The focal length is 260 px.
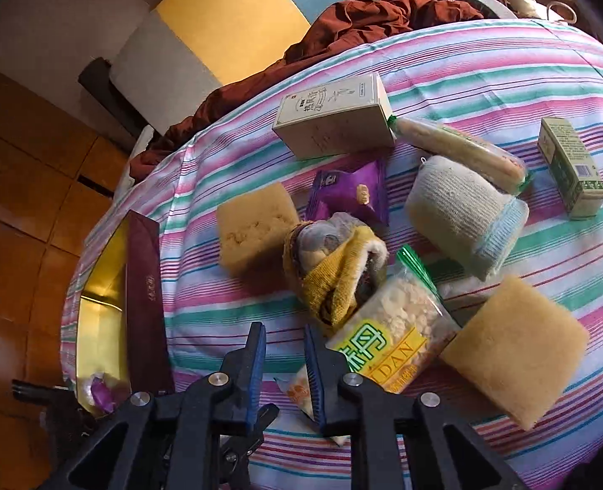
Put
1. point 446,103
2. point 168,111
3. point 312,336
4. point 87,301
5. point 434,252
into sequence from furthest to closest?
1. point 168,111
2. point 87,301
3. point 446,103
4. point 434,252
5. point 312,336

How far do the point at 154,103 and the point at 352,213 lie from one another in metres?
1.040

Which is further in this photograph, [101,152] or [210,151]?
[101,152]

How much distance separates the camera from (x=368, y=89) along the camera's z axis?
0.561 feet

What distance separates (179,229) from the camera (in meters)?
0.322

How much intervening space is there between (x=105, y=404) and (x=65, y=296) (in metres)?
0.868

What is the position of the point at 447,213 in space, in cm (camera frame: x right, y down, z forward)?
(7.7, -1.7, 11.8)

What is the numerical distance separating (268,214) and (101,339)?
17.50 inches

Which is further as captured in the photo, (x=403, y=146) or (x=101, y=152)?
(x=101, y=152)

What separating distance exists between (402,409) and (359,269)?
0.075 m

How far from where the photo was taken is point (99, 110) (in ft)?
3.099

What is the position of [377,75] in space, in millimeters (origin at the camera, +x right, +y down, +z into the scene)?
(67, -146, 178)

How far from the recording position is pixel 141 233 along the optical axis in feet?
0.995

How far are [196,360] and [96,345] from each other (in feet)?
1.124

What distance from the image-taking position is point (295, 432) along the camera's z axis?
5.50 inches

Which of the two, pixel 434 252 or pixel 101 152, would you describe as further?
pixel 101 152

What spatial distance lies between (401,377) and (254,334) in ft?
0.265

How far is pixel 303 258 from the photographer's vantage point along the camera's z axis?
0.452 feet

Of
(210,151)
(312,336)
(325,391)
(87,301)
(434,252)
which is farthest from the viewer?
(87,301)

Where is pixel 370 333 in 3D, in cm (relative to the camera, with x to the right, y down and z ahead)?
(3.5, 4.3, 11.8)

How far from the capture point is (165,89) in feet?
2.472

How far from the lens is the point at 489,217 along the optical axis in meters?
0.105

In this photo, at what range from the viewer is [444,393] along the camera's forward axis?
4.36 inches
